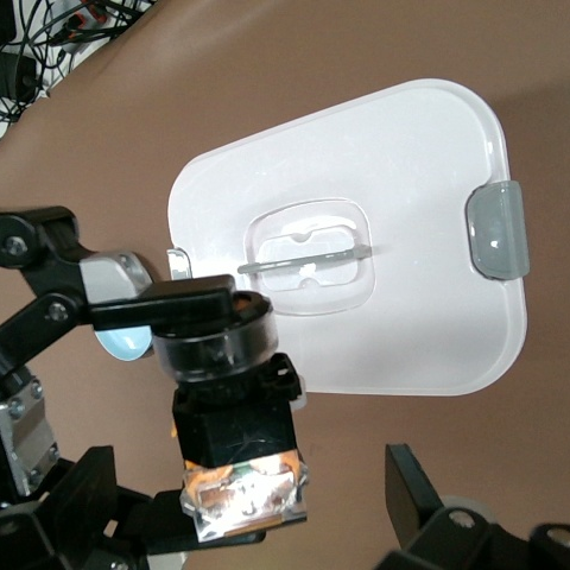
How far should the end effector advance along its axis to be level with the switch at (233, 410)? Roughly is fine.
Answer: 2 cm
